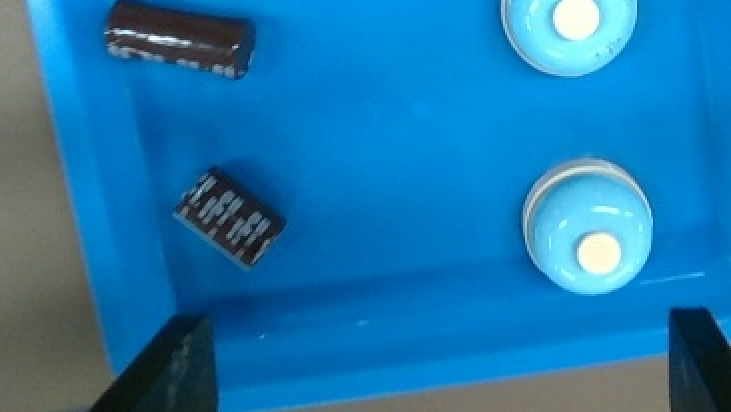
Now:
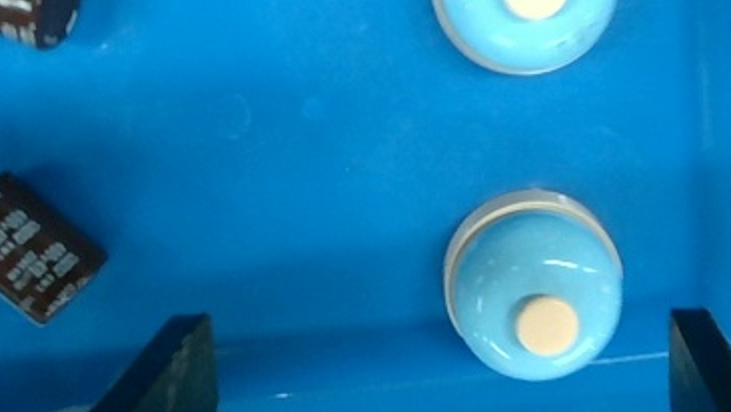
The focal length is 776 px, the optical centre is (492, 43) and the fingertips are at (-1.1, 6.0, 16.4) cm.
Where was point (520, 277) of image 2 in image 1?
[578, 221]
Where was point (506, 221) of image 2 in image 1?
[565, 182]
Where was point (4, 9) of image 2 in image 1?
[213, 54]
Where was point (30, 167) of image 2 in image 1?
[229, 160]
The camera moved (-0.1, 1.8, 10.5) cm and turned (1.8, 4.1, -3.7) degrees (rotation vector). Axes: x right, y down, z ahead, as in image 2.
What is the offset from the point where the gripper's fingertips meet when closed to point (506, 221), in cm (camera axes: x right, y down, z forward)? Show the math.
In image 1: (565, 182)
Lens distortion: small, but the shift is too small to rely on once the turn is undone
Depth ≈ 26.7 cm
Right of the camera = (x − centre x) × depth ÷ focal length = (506 − 492) × 26.7 ÷ 776 = 0.5 cm
Down from the camera = (y − centre y) × depth ÷ focal length = (221 − 43) × 26.7 ÷ 776 = 6.1 cm
Offset = (right, down, depth) − fingertips = (0.5, 6.1, 26.7) − (-1.1, 6.0, 16.4) = (1.6, 0.1, 10.3) cm
Would the fingertips close on that exact spot? no
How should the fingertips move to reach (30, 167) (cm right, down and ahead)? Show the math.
In image 1: (229, 160)
Lens distortion: small
Corrected for the turn = (229, 160) rotated by (-1.8, -4.1, 3.7) degrees = (156, 169)
Shift in x = 156 − 30 = 126 px
Pixels from centre = 156 − 492 = -336 px
Depth = (focal length × move right − pixels from centre × move ahead) ÷ shift = (776 × (-0.1) − (-336) × 10.5) ÷ 126 = (-77.6 − (-3528)) ÷ 126 = 3450.4 ÷ 126 = 27.4 cm
Right of the camera ≈ -16.5 cm
Down from the camera ≈ 4.4 cm
Offset = (right, down, depth) − fingertips = (-16.5, 4.4, 27.4) − (-1.1, 6.0, 16.4) = (-15.4, -1.6, 11.0) cm
Would the fingertips close on that exact spot? no
